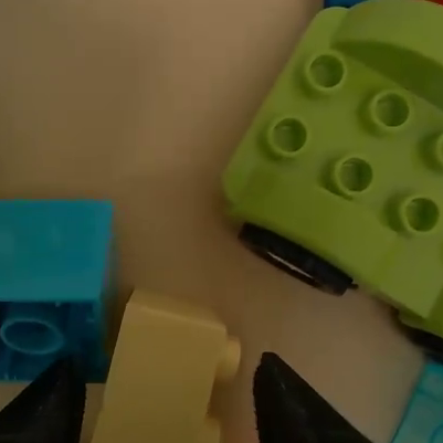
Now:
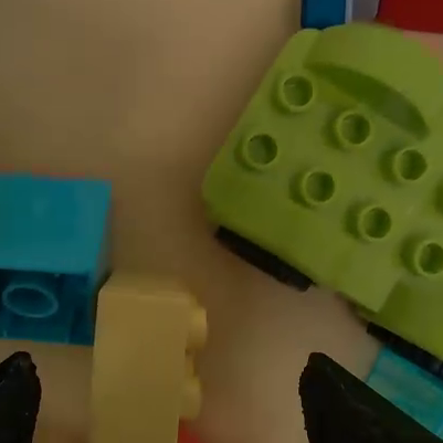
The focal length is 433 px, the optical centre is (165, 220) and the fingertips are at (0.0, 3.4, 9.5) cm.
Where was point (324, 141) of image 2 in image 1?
[357, 125]
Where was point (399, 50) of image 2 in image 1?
[439, 20]
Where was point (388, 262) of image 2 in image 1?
[436, 259]
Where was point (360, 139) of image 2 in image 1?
[398, 122]
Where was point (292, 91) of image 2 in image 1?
[319, 72]
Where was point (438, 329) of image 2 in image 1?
out of view
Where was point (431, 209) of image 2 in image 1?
out of view
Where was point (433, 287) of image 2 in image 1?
out of view
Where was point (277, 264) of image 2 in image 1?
[313, 262]
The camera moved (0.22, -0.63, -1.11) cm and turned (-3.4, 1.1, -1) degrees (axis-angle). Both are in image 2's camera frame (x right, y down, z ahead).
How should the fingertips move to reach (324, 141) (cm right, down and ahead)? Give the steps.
Same point in image 1: (357, 125)
Lens distortion: small
Without the rotation = (357, 125) rotated by (3.4, -1.1, 1) degrees = (352, 102)
Shift in y = 102 - 141 = -39 px
Pixels from centre = 102 - 220 = -118 px
Depth = (focal length × move down - pixels from centre × move ahead) / shift = (433 × (-0.63) - (-118) × (-1.11)) / (-39) = (-272.79 - 130.98) / (-39) = -403.77 / (-39) = 10.4 cm
Right of the camera = (x - centre x) × depth / focal length = (324 - 165) × 10.4 / 433 = 3.8 cm
Down from the camera = (y - centre y) × depth / focal length = (141 - 220) × 10.4 / 433 = -1.9 cm
From the fingertips = (right, down, depth) - fingertips = (3.8, -1.9, 10.4) - (0.0, 3.4, 9.5) = (3.8, -5.3, 0.9) cm
Between the fingers? no
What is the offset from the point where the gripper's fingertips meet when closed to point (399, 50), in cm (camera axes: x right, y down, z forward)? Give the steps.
Same point in image 1: (439, 20)
Lens distortion: small
Without the rotation = (439, 20) rotated by (3.4, -1.1, 1) degrees = (439, -5)
Shift in y = -5 - 50 = -55 px
Pixels from centre = -5 - 220 = -225 px
Depth = (focal length × move down - pixels from centre × move ahead) / shift = (433 × (-0.63) - (-225) × (-1.11)) / (-55) = (-272.79 - 249.75) / (-55) = -522.54 / (-55) = 9.5 cm
Right of the camera = (x - centre x) × depth / focal length = (399 - 165) × 9.5 / 433 = 5.1 cm
Down from the camera = (y - centre y) × depth / focal length = (50 - 220) × 9.5 / 433 = -3.7 cm
From the fingertips = (right, down, depth) - fingertips = (5.1, -3.7, 9.5) - (0.0, 3.4, 9.5) = (5.1, -7.1, 0.0) cm
Between the fingers? no
